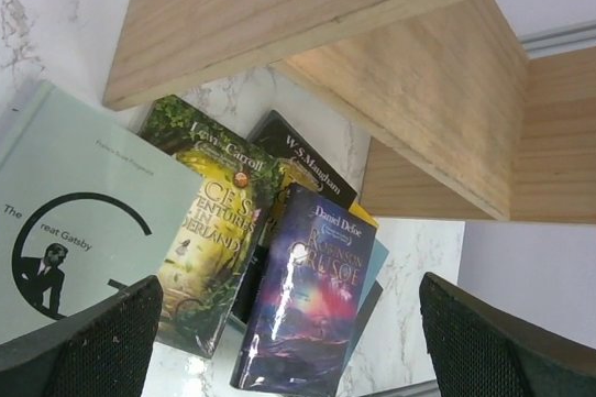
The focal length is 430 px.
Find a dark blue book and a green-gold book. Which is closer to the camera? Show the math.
Dark blue book: at (305, 308), depth ~ 47.0 cm
Green-gold book: at (205, 264), depth ~ 41.9 cm
Comparison: 41.9 < 47.0
Answer: green-gold book
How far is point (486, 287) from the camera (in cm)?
90.0
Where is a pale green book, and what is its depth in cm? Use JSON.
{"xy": [73, 213], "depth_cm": 33.7}
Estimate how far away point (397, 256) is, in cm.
73.4
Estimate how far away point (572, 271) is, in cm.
79.7
